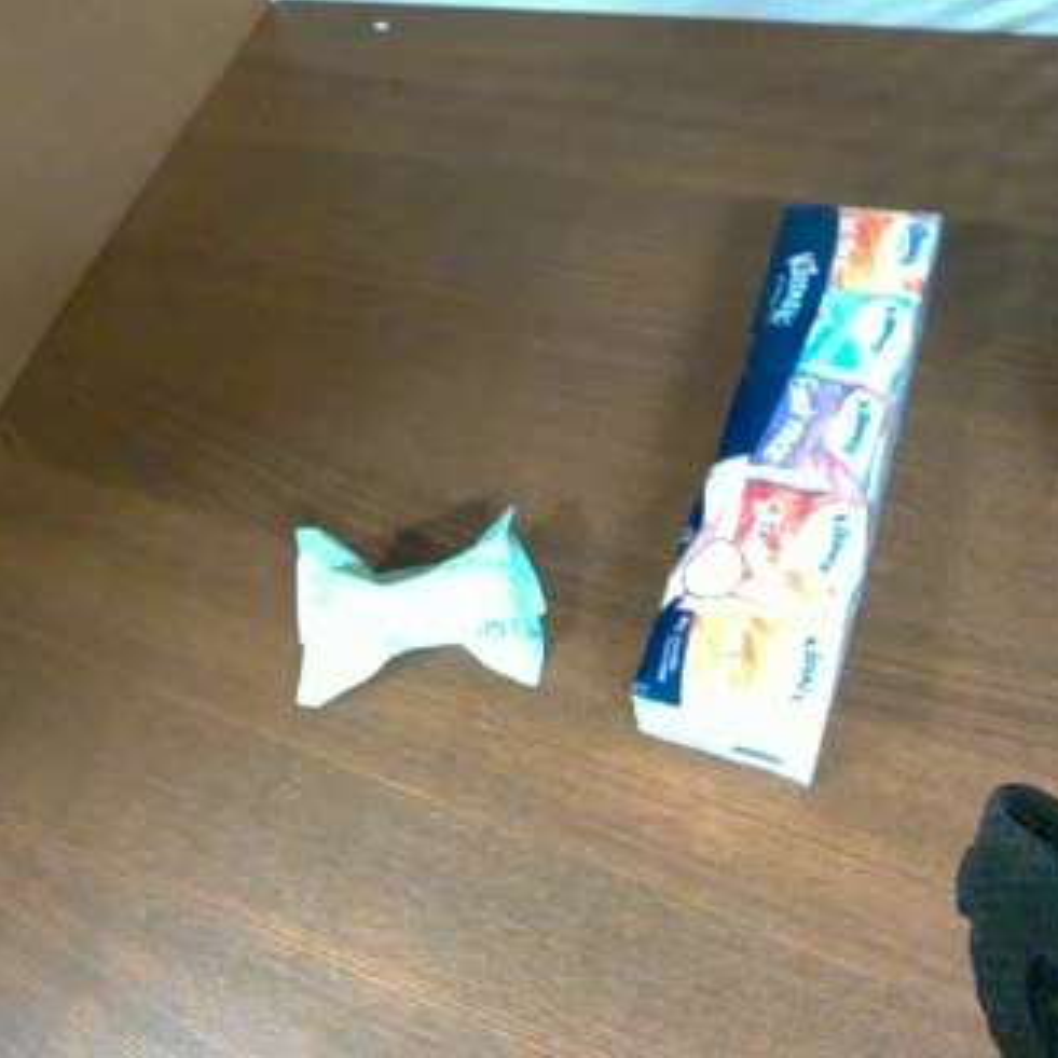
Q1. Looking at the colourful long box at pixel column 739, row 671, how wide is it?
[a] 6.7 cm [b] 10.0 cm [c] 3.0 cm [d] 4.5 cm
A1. a

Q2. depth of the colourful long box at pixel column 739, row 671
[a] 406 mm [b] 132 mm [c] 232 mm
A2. a

